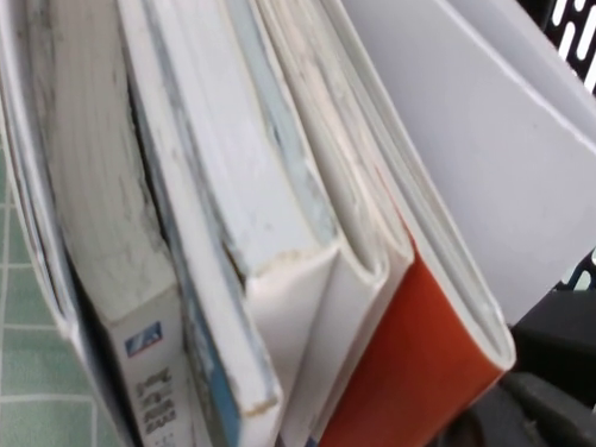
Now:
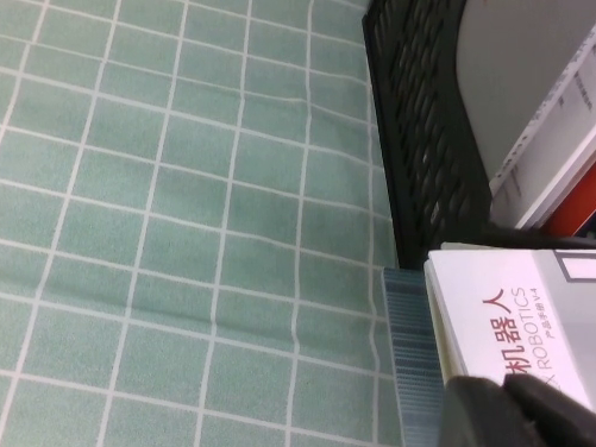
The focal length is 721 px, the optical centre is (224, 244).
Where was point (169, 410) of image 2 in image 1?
out of view
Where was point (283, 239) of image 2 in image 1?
out of view
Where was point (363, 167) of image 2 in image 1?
[83, 405]
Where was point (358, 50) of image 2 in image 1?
hidden
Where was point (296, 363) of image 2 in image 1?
out of view
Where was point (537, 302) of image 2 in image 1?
out of view
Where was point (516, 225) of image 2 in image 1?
out of view
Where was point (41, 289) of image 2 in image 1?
out of view
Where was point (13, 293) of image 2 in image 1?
out of view
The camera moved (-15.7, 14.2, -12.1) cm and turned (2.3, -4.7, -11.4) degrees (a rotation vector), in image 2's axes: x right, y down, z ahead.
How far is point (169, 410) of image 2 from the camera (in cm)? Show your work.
Match in image 1: out of view, so can't triangulate
Depth by eye ≈ 38.4 cm
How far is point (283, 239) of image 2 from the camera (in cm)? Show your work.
Match in image 1: out of view, so can't triangulate
Depth by eye ≈ 46.0 cm
